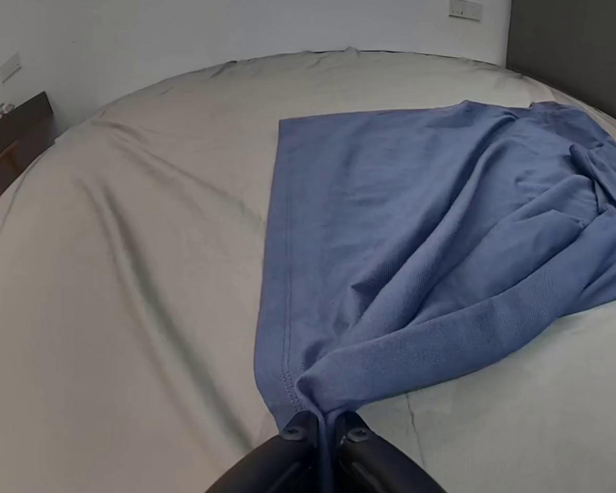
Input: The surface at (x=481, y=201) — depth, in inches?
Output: approx. 9 in
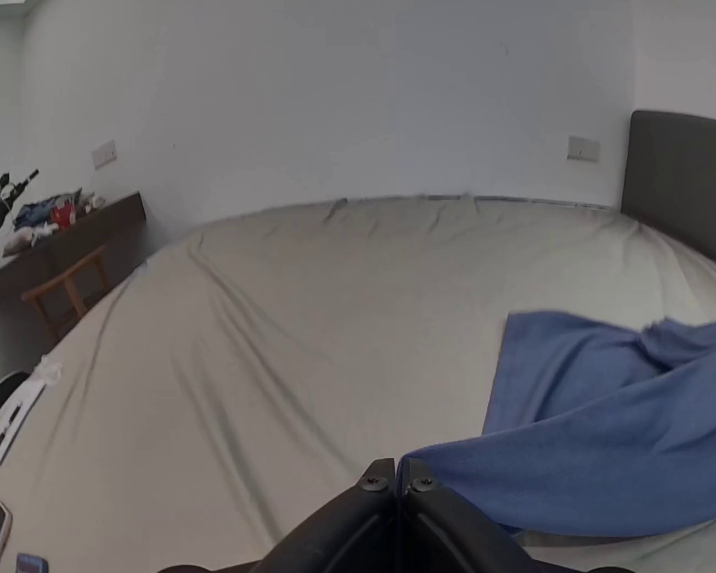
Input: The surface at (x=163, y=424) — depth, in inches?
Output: approx. 13 in
